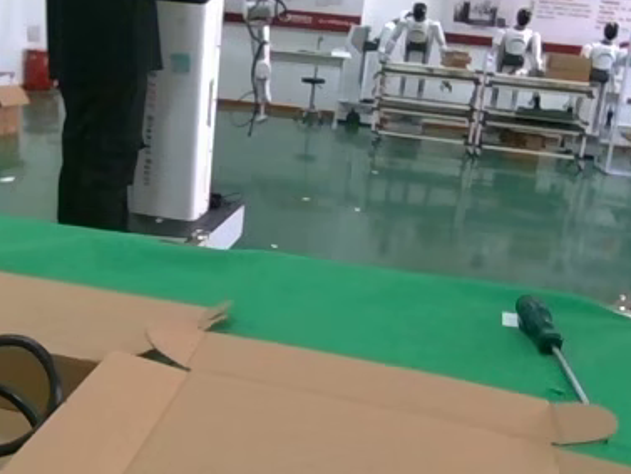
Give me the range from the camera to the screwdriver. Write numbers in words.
sixty-four centimetres

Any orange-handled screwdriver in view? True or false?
false

